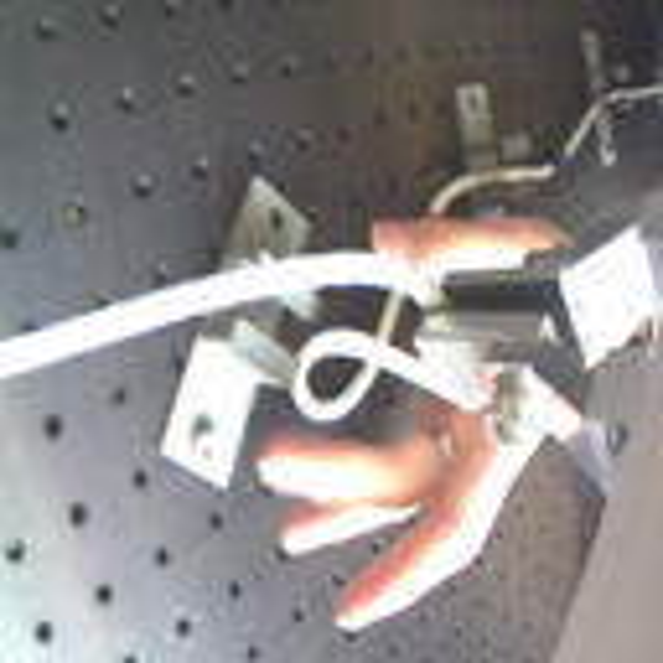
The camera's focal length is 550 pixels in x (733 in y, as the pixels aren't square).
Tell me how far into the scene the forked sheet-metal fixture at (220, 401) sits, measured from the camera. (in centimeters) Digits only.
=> 19.9
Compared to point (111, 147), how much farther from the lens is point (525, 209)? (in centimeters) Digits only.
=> 16.0
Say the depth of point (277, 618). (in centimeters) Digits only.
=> 22.0
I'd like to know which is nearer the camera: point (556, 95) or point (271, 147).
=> point (271, 147)
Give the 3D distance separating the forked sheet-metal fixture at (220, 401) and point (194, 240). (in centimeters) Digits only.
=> 4.5
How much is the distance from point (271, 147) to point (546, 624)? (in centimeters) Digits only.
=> 32.3
